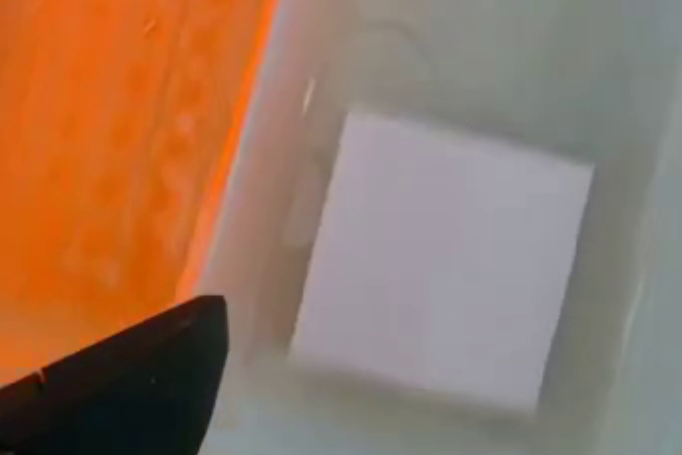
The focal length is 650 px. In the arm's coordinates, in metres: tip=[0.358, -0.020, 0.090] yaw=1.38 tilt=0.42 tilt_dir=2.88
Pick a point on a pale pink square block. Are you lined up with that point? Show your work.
Pale pink square block: at (445, 256)
Spot straight below the gripper: (431, 305)
Gap right in the picture ≈ 0.005 m
Gap up in the picture ≈ 0.015 m
Picture right, in the arm's axes = (cos(yaw), sin(yaw)) = (cos(1.38), sin(1.38)) = (0.190, 0.982)
Picture up, in the arm's axes = (-sin(yaw), cos(yaw)) = (-0.982, 0.190)
Move = gap right × picture right + gap up × picture up = 0.005 × (0.190, 0.982) + 0.015 × (-0.982, 0.190) = (-0.014, 0.008) m
Goal = tip + move = (0.358, -0.020) + (-0.014, 0.008) = (0.344, -0.012) m
Distance to move = √((-0.014)² + 0.008²) = 0.016 m
Lined up (within 0.02 m)? 0.016 < 0.02, so yes
